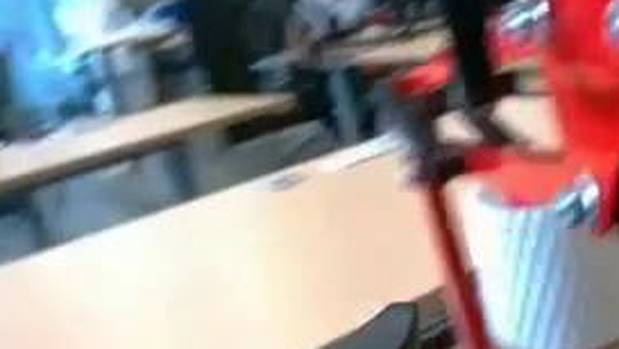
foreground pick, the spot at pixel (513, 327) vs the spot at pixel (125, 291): spot at pixel (513, 327)
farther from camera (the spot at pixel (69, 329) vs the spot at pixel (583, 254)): spot at pixel (69, 329)
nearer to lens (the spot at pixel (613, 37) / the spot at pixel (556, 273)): spot at pixel (613, 37)
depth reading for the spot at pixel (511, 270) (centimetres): 51.8
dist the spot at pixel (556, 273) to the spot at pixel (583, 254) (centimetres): 2.3
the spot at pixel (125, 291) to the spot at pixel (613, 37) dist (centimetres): 91.8
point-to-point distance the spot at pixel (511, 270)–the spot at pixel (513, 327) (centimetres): 5.0
